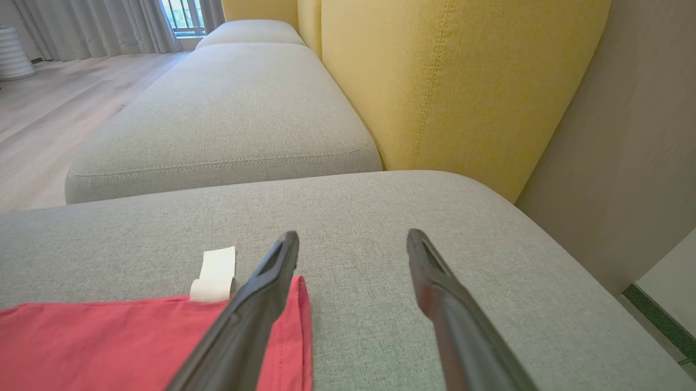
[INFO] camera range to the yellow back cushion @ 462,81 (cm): 39.3
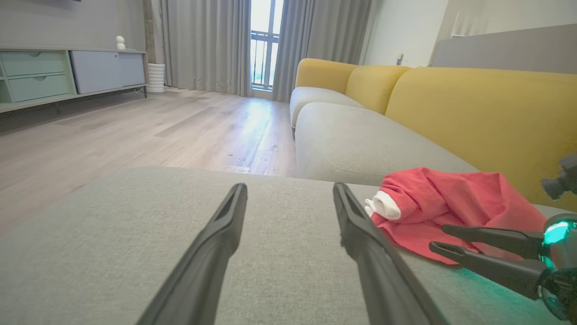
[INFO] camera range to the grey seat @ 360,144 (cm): 70.4
